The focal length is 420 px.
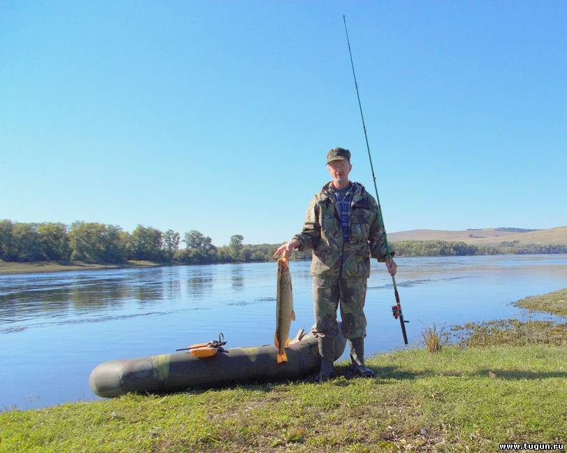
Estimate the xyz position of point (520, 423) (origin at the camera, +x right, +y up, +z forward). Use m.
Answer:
(2.29, -1.90, 4.11)

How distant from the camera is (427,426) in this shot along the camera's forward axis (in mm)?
4211

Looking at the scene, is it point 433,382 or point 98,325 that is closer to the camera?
point 433,382

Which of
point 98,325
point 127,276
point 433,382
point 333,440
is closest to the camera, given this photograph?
point 333,440

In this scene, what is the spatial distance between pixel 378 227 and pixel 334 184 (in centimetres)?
94

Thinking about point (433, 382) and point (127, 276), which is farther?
point (127, 276)

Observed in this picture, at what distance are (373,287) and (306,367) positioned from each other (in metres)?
24.7

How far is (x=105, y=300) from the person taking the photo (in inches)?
1006

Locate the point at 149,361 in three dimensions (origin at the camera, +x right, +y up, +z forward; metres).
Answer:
(-1.90, -1.91, 6.05)

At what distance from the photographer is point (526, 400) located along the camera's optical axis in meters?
4.61

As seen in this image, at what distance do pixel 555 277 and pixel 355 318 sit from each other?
36.9 metres

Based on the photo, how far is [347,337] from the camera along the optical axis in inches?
249

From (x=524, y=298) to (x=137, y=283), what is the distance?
3110cm

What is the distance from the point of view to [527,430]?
3.97 m

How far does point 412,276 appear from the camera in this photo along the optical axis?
41.2 metres

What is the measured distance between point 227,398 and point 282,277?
5.53ft

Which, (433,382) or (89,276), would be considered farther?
(89,276)

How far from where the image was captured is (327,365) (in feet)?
20.5

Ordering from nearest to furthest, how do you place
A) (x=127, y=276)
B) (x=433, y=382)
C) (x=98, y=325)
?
(x=433, y=382), (x=98, y=325), (x=127, y=276)

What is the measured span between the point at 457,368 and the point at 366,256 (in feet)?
7.80

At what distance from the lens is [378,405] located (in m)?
4.83

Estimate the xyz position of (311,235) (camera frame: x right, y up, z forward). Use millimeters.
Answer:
(401, -127, 6184)

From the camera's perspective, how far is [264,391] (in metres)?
5.68
